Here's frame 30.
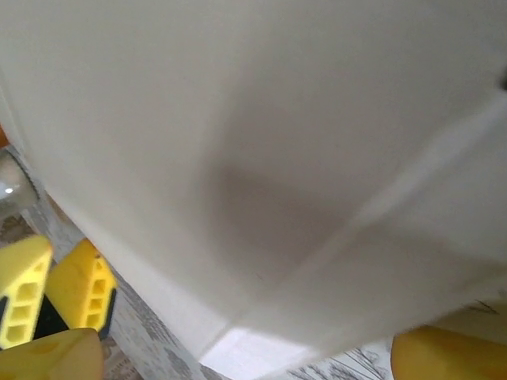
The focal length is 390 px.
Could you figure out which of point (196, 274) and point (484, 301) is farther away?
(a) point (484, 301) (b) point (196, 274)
b

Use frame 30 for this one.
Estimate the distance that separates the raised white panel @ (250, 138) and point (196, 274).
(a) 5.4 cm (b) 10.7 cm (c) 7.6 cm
c

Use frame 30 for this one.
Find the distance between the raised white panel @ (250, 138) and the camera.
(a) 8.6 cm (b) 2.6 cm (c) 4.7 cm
a

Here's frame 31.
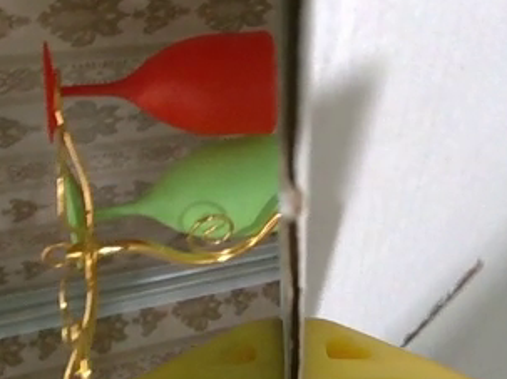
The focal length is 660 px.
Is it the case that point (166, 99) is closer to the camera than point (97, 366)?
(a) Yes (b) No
a

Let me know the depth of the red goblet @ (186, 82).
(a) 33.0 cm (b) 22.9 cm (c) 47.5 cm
c

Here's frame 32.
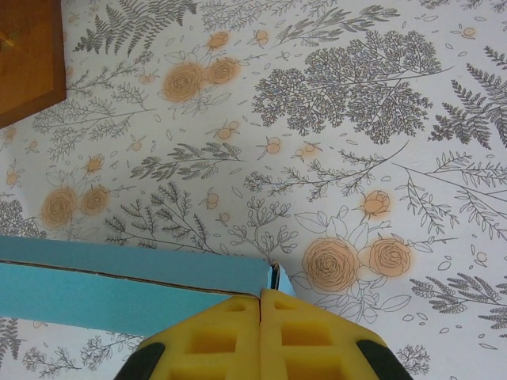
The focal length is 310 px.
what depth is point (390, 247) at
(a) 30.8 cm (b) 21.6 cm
b

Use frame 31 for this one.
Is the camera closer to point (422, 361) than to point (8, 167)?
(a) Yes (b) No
a

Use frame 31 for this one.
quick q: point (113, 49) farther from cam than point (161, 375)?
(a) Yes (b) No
a

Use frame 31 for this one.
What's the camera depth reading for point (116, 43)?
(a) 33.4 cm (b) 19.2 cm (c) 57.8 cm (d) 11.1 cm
c

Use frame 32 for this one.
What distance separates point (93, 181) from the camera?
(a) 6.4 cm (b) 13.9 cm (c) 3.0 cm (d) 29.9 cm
d

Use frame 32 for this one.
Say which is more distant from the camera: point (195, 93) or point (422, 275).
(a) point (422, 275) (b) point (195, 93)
b

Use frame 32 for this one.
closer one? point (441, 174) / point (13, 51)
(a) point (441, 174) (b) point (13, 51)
a

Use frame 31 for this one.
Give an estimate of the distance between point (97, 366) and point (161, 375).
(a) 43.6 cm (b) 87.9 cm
b

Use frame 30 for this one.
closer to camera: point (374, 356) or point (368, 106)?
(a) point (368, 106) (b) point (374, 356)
a

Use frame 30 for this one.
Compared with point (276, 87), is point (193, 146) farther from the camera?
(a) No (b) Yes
b

